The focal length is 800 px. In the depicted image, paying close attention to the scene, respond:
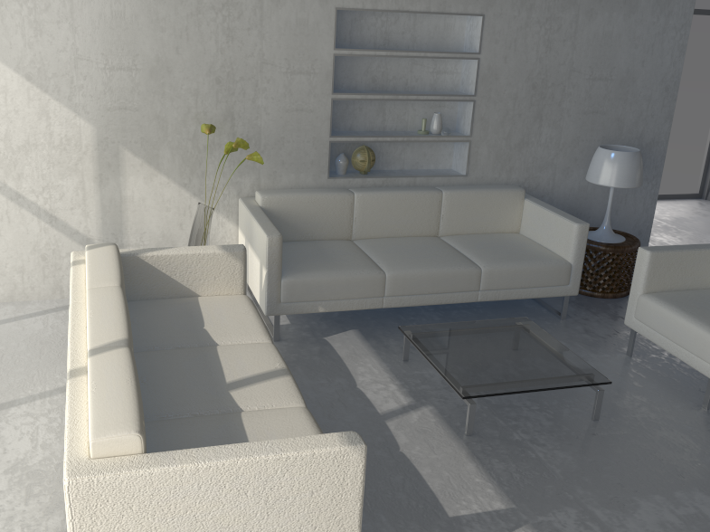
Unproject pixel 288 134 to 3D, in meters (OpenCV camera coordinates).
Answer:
(-0.39, -0.78, 4.75)

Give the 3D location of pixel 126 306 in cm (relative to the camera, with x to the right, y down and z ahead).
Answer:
(-83, 15, 290)

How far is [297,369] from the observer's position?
13.0 feet

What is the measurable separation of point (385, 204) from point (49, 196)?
1925 millimetres

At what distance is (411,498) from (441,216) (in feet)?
7.70

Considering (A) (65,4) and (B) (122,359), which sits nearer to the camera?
(B) (122,359)

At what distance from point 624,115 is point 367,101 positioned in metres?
1.75

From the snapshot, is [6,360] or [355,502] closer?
[355,502]

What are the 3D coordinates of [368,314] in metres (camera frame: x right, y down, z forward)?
(0.08, 0.28, 4.69)

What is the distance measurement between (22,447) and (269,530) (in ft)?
4.73

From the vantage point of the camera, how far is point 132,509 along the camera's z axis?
2.05 metres

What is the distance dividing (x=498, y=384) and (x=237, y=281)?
132 cm

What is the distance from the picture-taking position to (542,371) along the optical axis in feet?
12.0

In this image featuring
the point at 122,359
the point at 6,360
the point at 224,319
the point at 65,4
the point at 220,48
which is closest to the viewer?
the point at 122,359

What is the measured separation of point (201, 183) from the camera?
15.4ft

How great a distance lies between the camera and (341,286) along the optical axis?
4232 millimetres

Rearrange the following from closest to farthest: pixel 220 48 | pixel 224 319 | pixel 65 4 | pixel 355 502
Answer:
pixel 355 502 < pixel 224 319 < pixel 65 4 < pixel 220 48

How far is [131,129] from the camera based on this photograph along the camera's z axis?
447 centimetres

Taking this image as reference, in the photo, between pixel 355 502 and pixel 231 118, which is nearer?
pixel 355 502

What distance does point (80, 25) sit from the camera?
4223 mm

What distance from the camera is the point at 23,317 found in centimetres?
437

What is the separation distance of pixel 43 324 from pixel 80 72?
136 cm

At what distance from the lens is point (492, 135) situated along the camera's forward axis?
517 cm
